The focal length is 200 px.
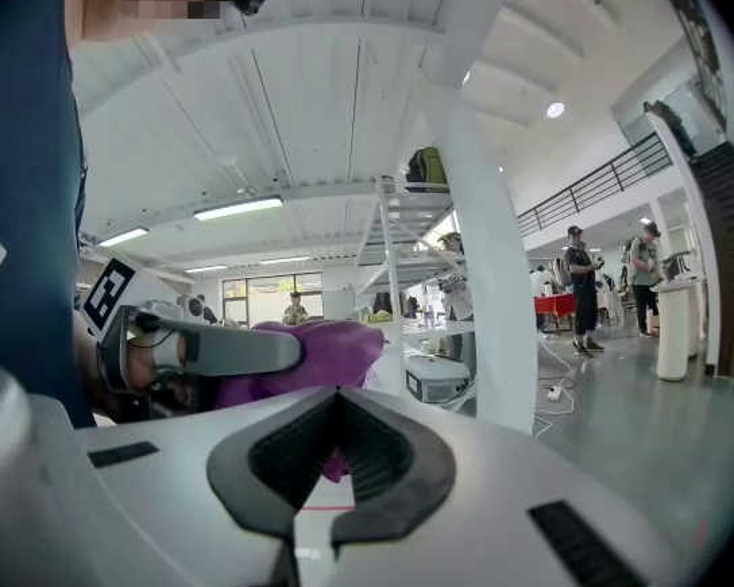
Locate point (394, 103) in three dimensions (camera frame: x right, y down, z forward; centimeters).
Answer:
(27.5, -160.8, 136.1)

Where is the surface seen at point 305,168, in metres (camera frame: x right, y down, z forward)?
(-0.685, -1.457, 2.068)

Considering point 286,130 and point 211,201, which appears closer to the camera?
point 286,130

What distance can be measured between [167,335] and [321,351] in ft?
0.380

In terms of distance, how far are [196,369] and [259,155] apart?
240.6 centimetres

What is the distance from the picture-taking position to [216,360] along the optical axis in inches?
4.30

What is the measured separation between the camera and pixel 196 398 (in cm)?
12.2

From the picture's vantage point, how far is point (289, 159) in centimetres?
188.4

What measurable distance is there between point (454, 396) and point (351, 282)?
14.219 feet

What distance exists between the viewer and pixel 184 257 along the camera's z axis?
3.744 m

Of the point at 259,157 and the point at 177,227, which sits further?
the point at 177,227

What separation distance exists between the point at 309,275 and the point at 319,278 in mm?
255

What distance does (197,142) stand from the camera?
127.7 cm

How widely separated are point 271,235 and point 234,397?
425.1 cm

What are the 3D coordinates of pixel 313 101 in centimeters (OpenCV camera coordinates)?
(-39.2, -155.5, 124.7)

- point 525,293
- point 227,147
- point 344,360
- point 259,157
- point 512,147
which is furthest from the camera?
point 512,147

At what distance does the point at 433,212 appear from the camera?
1.475 m

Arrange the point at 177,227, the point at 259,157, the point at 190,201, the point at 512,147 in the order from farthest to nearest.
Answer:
the point at 512,147, the point at 177,227, the point at 190,201, the point at 259,157

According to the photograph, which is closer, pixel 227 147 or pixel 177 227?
pixel 227 147

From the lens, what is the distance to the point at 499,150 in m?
4.933

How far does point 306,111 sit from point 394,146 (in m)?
0.984

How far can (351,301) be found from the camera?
5242 mm

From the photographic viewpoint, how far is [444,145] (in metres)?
1.079
